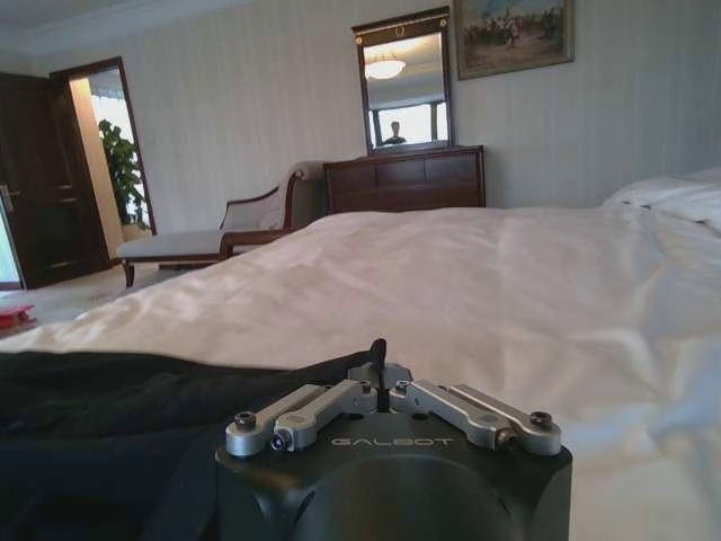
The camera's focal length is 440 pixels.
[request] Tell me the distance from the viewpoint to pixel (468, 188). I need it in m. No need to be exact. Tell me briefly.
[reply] The distance between the lens and pixel (468, 188) is 3.0 meters.
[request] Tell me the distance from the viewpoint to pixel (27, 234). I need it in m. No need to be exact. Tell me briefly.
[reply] The distance between the lens and pixel (27, 234) is 4.1 meters.
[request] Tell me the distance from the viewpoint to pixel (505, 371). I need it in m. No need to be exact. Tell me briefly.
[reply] The distance between the lens and pixel (505, 371) is 0.4 meters.
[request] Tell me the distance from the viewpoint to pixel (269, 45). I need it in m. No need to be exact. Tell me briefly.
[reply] The distance between the lens and pixel (269, 45) is 3.6 meters.
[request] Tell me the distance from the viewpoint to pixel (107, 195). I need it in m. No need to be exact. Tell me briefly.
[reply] The distance between the lens and pixel (107, 195) is 4.8 meters.
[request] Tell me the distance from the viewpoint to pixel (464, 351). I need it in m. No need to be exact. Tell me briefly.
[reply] The distance between the lens and pixel (464, 351) is 0.4 meters.
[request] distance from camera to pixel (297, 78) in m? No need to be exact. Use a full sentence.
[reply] The estimated depth of pixel (297, 78) from the camera is 3.6 meters.
